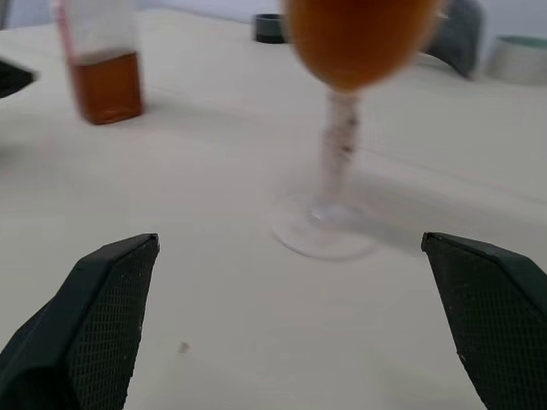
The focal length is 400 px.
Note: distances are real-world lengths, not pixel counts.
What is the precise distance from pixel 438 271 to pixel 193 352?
3.79 inches

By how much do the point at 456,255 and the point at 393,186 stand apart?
19.6 cm

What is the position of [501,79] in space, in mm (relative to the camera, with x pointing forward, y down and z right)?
(506, -158, 285)

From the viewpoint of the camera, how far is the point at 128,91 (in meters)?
0.352

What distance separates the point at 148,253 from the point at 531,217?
0.849 feet

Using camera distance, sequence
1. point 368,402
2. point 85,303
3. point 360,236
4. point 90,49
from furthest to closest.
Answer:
point 90,49, point 360,236, point 368,402, point 85,303

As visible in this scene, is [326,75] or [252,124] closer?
[326,75]

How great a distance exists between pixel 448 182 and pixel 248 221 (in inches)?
6.14

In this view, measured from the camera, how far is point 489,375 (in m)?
0.077

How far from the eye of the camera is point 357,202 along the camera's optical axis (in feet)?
0.846

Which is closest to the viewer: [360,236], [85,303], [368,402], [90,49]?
[85,303]

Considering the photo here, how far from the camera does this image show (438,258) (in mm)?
98

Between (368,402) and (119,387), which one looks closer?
(119,387)

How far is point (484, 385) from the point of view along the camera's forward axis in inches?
3.10

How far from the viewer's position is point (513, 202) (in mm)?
275

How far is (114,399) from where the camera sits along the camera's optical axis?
71 millimetres

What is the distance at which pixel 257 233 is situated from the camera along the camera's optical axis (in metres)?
0.225

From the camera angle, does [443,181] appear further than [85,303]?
Yes

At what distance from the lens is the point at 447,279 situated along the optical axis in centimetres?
9.4

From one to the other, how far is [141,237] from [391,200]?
0.659ft

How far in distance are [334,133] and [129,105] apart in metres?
0.238

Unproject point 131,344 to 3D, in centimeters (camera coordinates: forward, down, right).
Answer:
(8.0, 2.9, -3.0)

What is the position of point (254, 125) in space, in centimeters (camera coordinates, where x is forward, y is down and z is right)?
(35.9, -7.3, -1.8)
